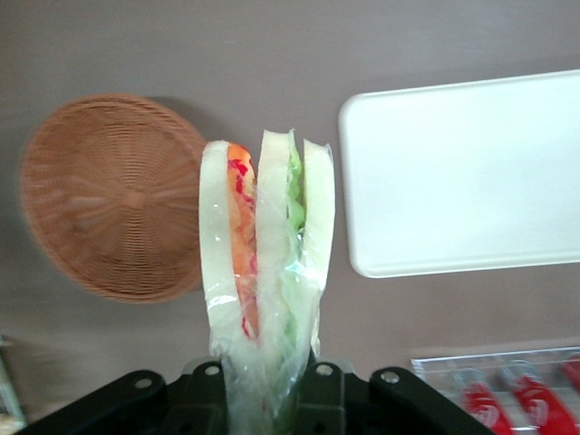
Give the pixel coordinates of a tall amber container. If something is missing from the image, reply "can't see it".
can't see it

